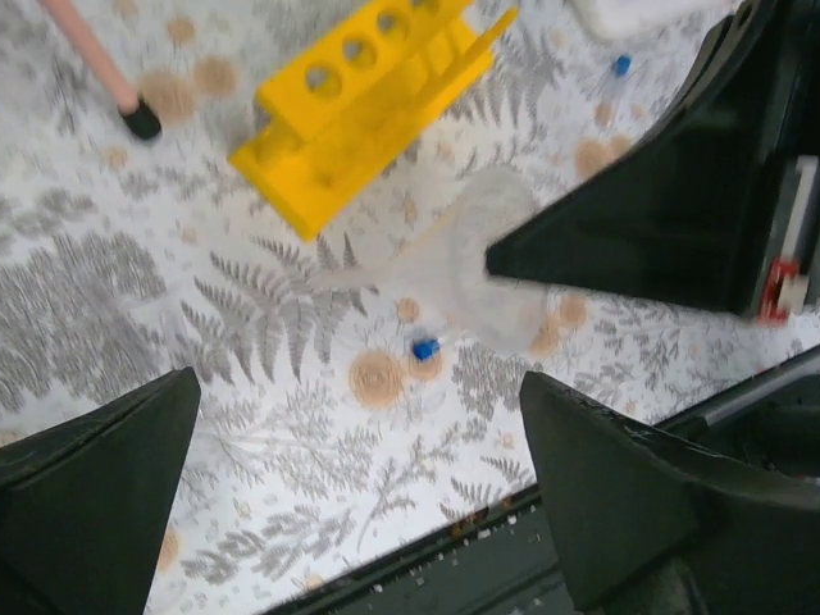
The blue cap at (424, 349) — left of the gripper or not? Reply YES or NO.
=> NO
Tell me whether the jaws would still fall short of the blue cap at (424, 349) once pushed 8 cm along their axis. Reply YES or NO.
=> YES
